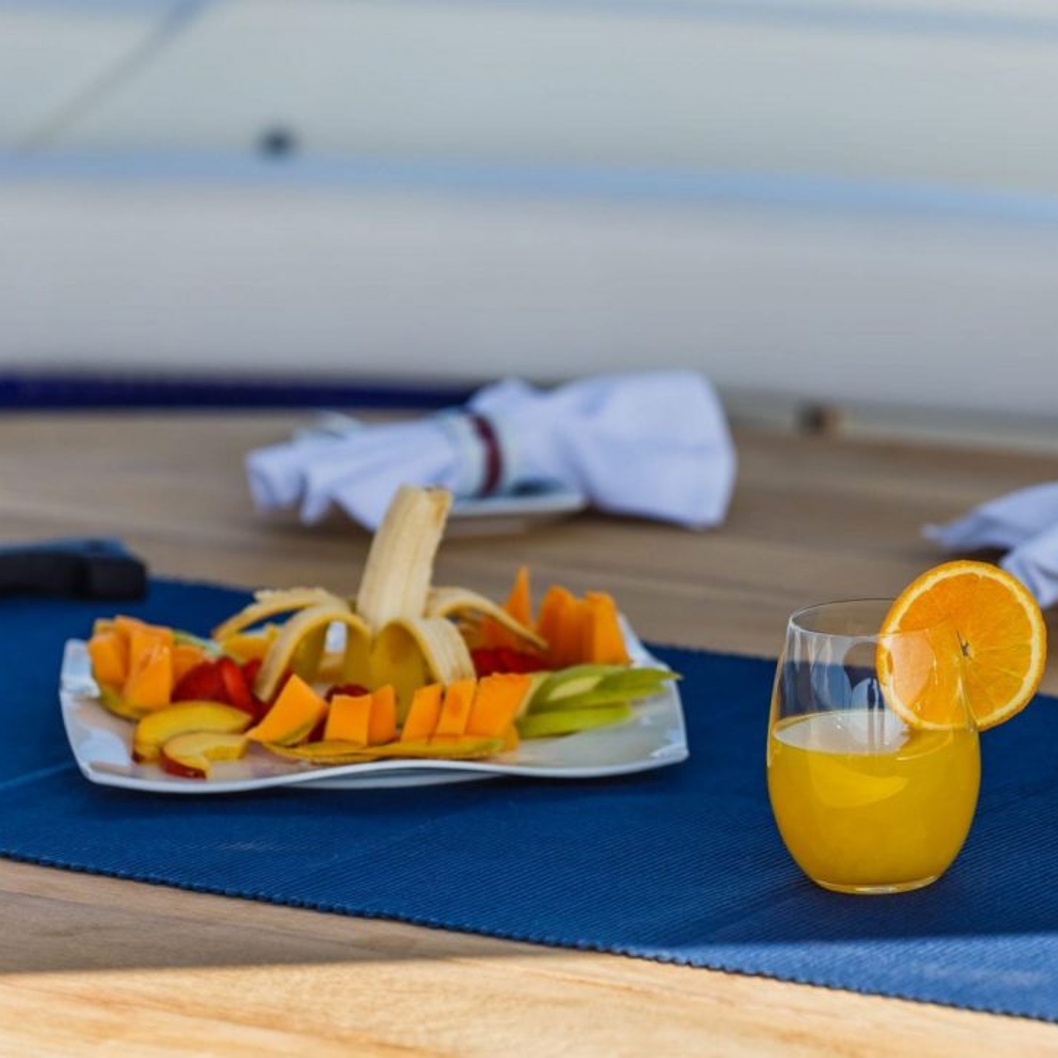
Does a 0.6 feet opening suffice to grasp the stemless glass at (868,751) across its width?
yes
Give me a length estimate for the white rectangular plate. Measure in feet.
0.8 feet
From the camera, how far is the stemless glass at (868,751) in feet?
4.1 feet
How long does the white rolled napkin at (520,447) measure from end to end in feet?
0.9 feet
